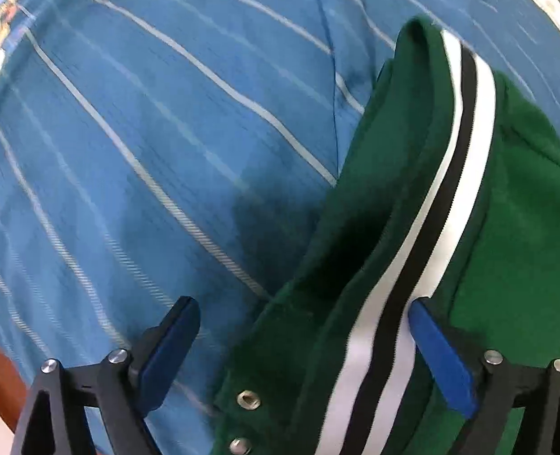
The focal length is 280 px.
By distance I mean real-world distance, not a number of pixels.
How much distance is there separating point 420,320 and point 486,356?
3.4cm

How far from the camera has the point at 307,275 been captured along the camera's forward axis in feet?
0.357

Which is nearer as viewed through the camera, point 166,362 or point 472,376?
point 472,376

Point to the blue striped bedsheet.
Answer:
(142, 116)

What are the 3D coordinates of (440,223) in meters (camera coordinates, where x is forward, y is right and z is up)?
(0.102, 0.067, 0.001)

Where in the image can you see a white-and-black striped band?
(447,193)

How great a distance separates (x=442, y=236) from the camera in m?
0.102

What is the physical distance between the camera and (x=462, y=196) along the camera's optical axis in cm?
10.2

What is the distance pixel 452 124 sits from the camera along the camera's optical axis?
10.2 cm

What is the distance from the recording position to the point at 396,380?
0.098 meters

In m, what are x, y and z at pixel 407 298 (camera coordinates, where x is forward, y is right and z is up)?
(0.102, 0.052, -0.029)

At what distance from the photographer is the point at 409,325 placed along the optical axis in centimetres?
10.0

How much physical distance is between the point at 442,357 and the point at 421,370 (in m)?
0.037

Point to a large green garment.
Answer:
(524,238)

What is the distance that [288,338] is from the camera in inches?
4.19

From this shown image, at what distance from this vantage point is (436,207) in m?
0.102

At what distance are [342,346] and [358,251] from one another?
3.9 cm

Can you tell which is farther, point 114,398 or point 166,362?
point 166,362

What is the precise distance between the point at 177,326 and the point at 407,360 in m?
0.093

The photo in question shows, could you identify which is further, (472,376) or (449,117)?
(449,117)
